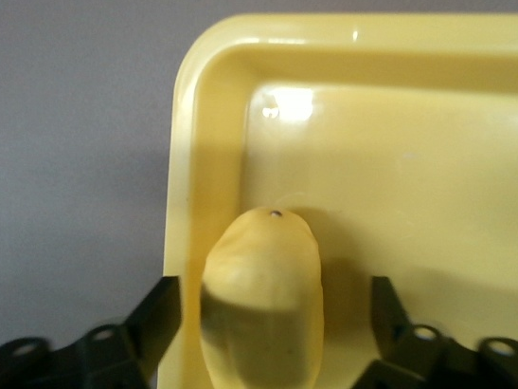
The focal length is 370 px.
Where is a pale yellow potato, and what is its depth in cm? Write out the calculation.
Position in the image: (263, 304)
Endpoints: (200, 297), (322, 297)
Size in the image = 322 - 200 = 122 px
Physical size ~ 5.6 cm
Distance from the camera = focal length * physical size / size in the image = 370 * 5.6 / 122 = 17.0 cm
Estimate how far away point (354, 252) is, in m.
0.192
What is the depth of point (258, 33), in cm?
16.7
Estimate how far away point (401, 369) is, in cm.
8.9
